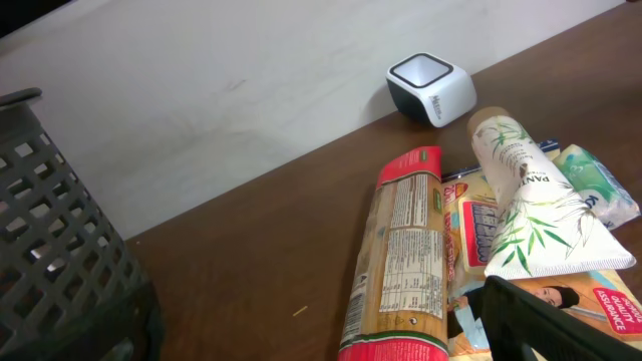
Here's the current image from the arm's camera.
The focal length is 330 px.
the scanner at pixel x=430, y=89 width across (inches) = 4.7
